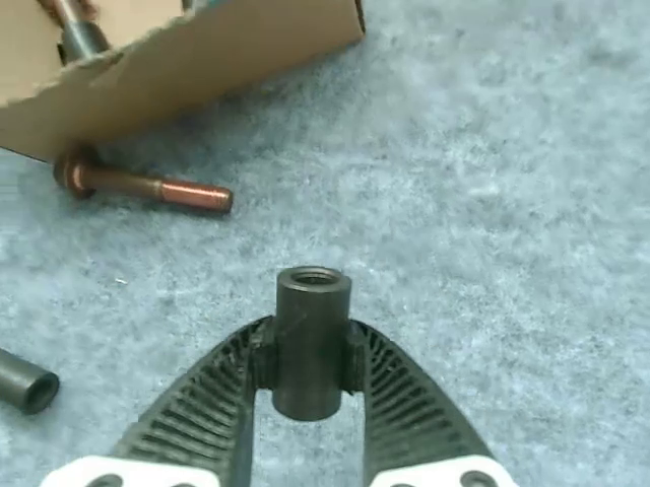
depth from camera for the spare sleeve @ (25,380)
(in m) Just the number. 0.179
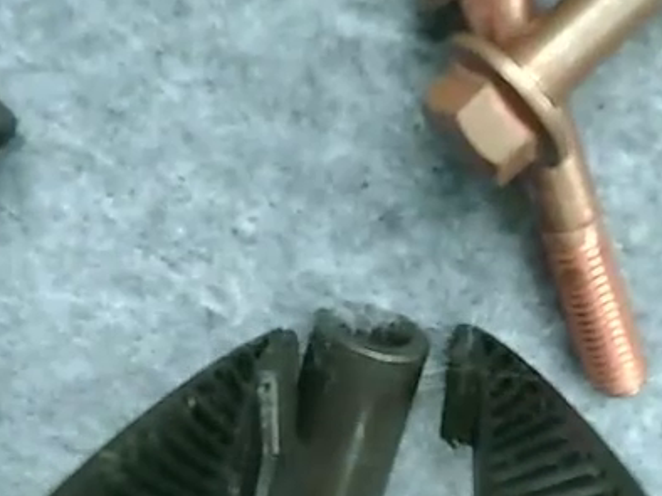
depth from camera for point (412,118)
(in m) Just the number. 0.113
